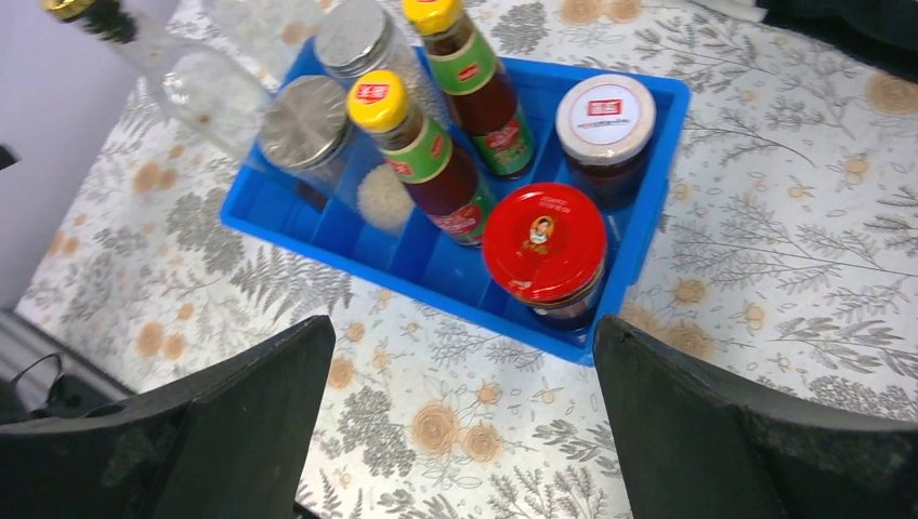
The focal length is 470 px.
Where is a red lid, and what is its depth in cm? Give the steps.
Pixel: (546, 226)
Edge pixels: (484, 242), (606, 242)
Apparent span = 606 - 484 = 122 px
Actual span ≈ 6.5 cm
Distance from the camera = focal length * actual span / apparent span = 470 * 6.5 / 122 = 25.0 cm
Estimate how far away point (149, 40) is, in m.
0.273
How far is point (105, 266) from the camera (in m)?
0.581
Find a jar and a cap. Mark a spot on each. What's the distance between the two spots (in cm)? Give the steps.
Jar: at (606, 108), depth ≈ 30.1 cm
Cap: at (377, 97), depth ≈ 24.3 cm
Offset in the image plane ≈ 13.8 cm
Depth offset = 30.1 - 24.3 = 5.8 cm
Straight-line distance = sqrt(offset in the image plane^2 + depth offset^2) = sqrt(13.8^2 + 5.8^2) = 15.0 cm
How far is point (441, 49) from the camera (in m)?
0.272
